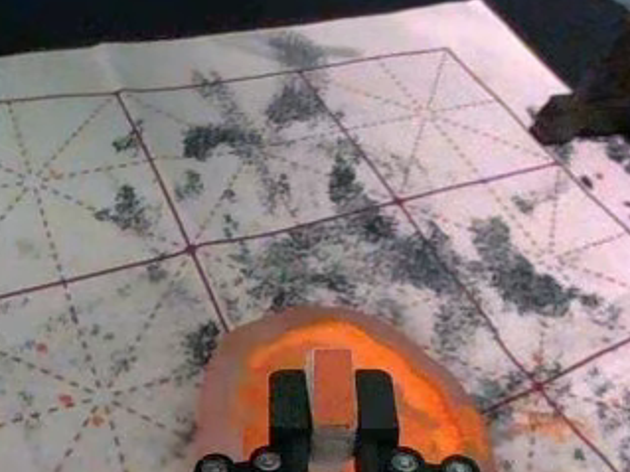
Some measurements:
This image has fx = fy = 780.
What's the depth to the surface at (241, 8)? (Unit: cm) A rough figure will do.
About 43 cm
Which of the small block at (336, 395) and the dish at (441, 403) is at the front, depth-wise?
The small block
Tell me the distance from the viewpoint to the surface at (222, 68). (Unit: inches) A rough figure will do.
About 15 in
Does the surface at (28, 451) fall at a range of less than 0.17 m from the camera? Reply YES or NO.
NO
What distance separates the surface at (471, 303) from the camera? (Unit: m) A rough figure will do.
About 0.31 m
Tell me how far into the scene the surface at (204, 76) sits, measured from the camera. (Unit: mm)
About 380 mm
